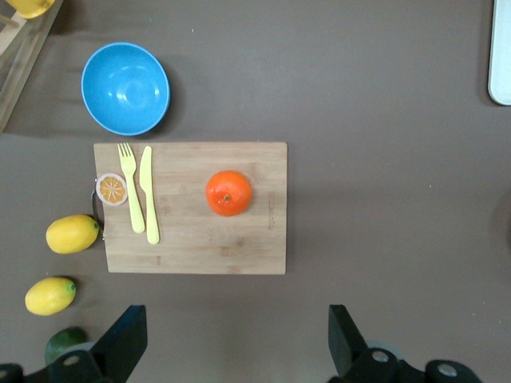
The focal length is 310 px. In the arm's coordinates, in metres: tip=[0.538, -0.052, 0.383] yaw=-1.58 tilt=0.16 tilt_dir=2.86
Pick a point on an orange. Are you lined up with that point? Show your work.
Orange: at (229, 193)
Going straight down, the gripper lands at: (261, 177)
Error right in the image ≈ -0.049 m
Error up in the image ≈ -0.014 m
Image right, in the arm's axes = (cos(yaw), sin(yaw)) = (cos(-1.58), sin(-1.58)) = (-0.009, -1.000)
Image up, in the arm's axes = (-sin(yaw), cos(yaw)) = (1.000, -0.009)
Move = error right × image right + error up × image up = -0.049 × (-0.009, -1.000) + (-0.014) × (1.000, -0.009) = (-0.014, 0.049) m
Goal = tip + move = (0.538, -0.052) + (-0.014, 0.049) = (0.524, -0.003) m
Distance to move = √((-0.014)² + 0.049²) = 0.051 m
Lined up (within 0.02 m)? 0.051 ≥ 0.02, so no
